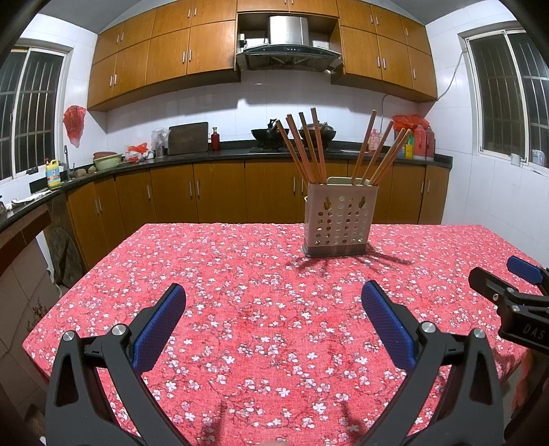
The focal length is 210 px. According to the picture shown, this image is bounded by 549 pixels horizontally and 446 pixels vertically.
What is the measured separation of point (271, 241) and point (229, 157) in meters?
1.108

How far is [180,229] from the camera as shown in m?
0.515

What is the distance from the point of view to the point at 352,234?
1.266ft

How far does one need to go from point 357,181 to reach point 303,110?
1731mm

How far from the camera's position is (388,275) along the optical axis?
1.071 ft

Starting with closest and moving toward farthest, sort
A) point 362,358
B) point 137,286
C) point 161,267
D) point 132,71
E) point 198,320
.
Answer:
1. point 362,358
2. point 198,320
3. point 137,286
4. point 161,267
5. point 132,71

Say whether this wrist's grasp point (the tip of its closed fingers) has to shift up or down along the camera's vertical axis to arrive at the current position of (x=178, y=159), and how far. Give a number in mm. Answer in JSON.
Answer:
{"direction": "up", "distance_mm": 501}

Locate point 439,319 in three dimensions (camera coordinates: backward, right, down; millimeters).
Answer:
(-210, 237, 139)

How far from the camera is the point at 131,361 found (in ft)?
0.161

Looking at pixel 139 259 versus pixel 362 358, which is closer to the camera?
pixel 362 358

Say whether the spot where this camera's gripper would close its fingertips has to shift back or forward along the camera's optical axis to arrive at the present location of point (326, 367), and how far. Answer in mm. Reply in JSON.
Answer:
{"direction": "forward", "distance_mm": 50}

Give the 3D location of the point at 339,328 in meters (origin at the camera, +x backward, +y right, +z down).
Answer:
(-0.231, 0.081, 0.131)

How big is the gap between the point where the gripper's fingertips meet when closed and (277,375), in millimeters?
127

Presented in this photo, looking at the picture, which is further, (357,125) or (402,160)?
(357,125)

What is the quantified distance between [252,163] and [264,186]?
183 millimetres

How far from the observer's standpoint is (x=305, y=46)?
1.199 metres

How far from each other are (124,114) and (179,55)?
0.989 metres

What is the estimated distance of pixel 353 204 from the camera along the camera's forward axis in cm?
35.9

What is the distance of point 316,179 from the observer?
13.40 inches

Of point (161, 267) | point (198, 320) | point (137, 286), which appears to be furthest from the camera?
point (161, 267)

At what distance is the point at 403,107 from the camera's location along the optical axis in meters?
1.782

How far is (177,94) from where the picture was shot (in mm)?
1672

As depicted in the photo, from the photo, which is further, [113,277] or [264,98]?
[264,98]

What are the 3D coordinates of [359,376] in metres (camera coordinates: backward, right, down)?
(-0.163, 0.088, 0.158)

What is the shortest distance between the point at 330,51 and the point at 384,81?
581mm

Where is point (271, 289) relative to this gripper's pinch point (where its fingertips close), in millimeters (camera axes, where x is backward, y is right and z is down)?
(-180, -3, 65)

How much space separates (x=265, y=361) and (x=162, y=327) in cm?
15.7
